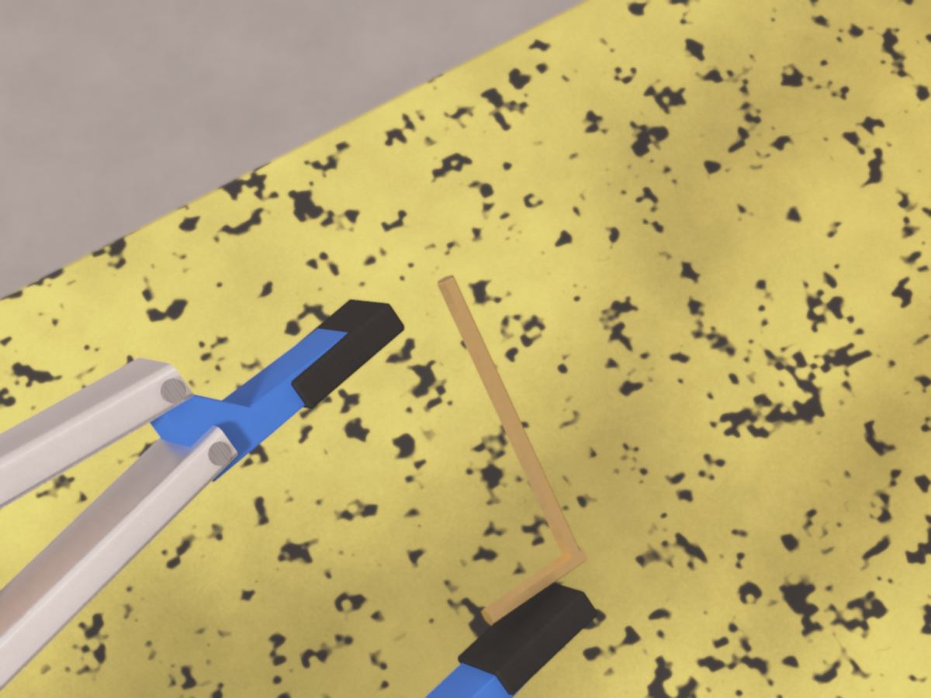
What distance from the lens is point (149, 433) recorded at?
75.1 cm

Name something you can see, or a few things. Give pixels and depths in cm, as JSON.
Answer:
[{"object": "hex key", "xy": [524, 457], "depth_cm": 48.1}]

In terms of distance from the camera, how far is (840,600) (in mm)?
727

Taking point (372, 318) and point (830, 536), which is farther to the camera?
point (830, 536)

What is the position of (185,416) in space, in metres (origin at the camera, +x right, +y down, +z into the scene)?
(-0.052, 0.013, 0.439)

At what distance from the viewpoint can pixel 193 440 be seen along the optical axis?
17.31 inches

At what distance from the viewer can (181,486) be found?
43.6cm

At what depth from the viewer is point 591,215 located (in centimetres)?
78.7

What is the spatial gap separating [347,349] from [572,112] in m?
0.37

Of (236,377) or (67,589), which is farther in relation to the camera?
(236,377)

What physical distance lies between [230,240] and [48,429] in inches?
14.15

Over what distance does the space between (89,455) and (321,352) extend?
0.165 ft

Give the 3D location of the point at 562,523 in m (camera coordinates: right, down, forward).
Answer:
(0.020, 0.036, 0.486)

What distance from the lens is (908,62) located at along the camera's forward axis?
32.08 inches

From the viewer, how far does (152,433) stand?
751 millimetres

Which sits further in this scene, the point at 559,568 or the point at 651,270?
the point at 651,270

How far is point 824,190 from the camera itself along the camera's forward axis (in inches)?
31.18

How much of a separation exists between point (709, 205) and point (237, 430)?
0.37 metres
